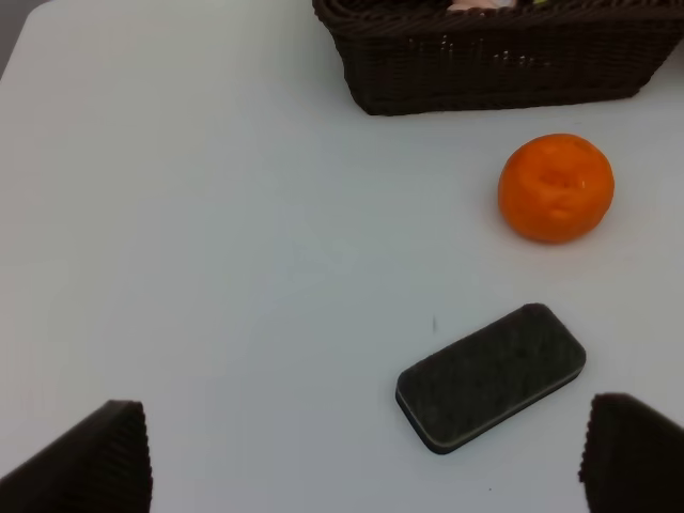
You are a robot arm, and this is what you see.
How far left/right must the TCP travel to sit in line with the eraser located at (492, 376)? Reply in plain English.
To line the gripper up with the eraser located at (492, 376), it needs to move 82mm to the right.
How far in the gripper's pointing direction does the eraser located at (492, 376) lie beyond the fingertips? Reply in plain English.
The forward offset of the eraser located at (492, 376) from the gripper's fingertips along the tool axis is 220mm.
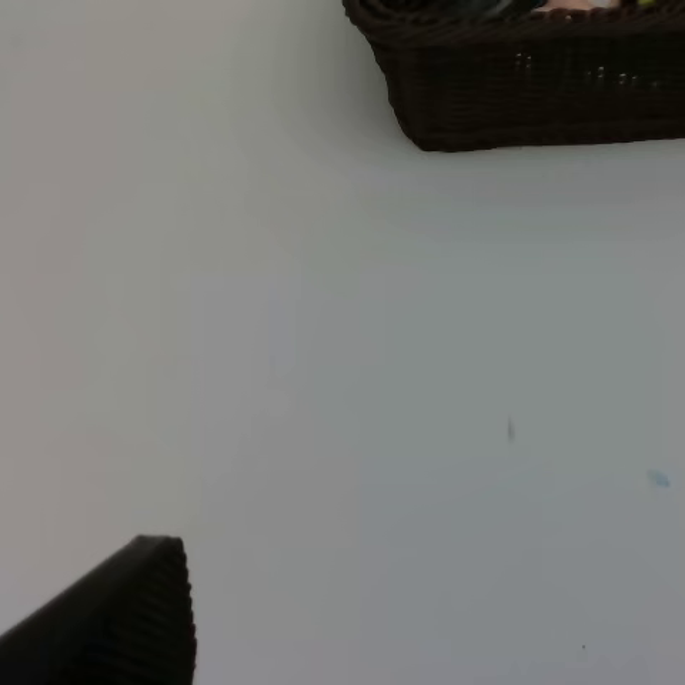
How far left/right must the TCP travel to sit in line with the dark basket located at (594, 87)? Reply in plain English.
To line the gripper up with the dark basket located at (594, 87), it needs to move 75mm to the right.
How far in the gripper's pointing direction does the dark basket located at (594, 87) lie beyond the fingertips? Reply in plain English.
The forward offset of the dark basket located at (594, 87) from the gripper's fingertips along the tool axis is 401mm.
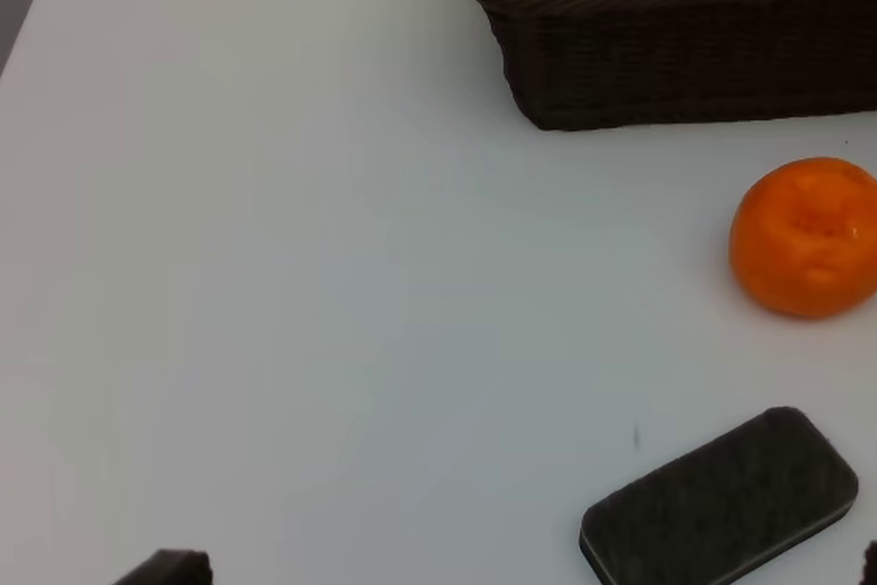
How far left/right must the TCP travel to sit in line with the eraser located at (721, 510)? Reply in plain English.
To line the gripper up with the eraser located at (721, 510), it needs to move 83mm to the right.
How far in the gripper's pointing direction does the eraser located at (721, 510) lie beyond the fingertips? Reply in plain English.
The forward offset of the eraser located at (721, 510) from the gripper's fingertips along the tool axis is 220mm.
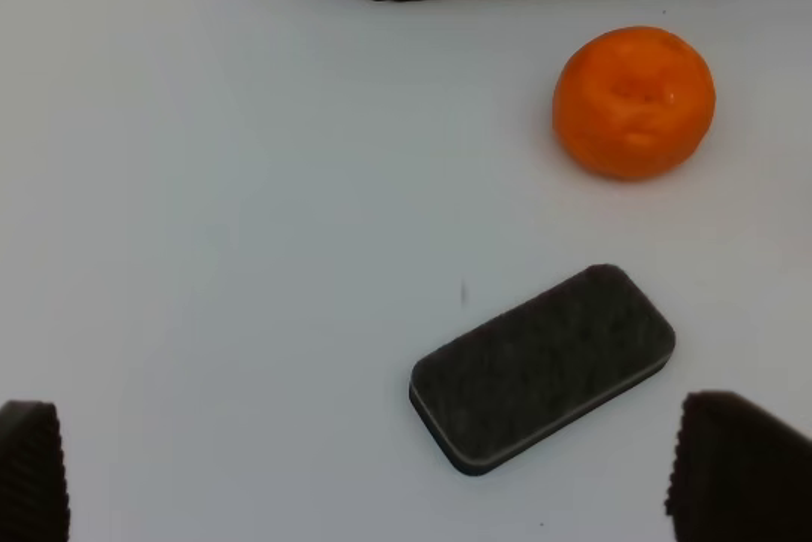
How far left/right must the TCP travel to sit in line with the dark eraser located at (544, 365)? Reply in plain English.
To line the gripper up with the dark eraser located at (544, 365), it needs to move 82mm to the right.
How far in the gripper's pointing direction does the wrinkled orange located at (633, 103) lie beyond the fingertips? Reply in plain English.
The forward offset of the wrinkled orange located at (633, 103) from the gripper's fingertips along the tool axis is 302mm.
